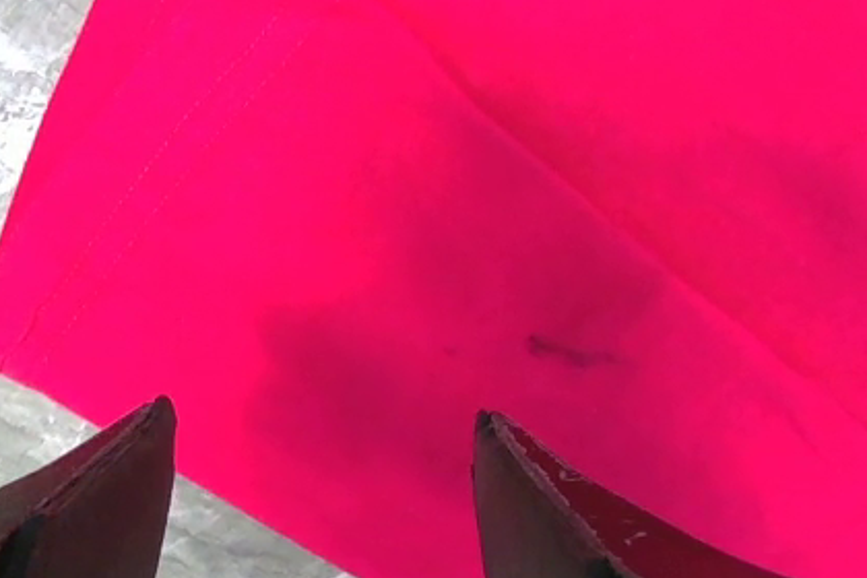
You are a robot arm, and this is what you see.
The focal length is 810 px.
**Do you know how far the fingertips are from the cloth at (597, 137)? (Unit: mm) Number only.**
89

